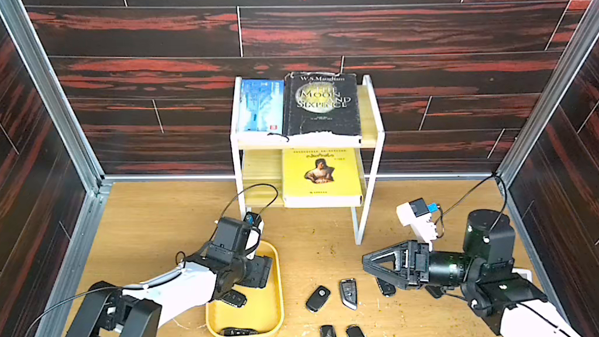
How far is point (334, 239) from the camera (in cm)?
110.1
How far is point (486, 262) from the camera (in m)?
0.626
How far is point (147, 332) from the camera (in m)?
0.498
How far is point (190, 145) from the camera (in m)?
1.167
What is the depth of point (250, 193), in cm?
97.3
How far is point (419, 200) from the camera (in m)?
0.719
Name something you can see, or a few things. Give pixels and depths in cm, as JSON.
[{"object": "yellow book", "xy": [312, 178], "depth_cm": 96.6}, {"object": "blue book", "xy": [264, 116], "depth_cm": 86.3}]
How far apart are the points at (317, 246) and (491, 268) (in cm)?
50.7
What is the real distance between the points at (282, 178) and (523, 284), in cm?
53.2
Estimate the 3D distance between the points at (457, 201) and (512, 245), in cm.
12.4
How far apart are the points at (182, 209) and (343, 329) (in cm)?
53.7
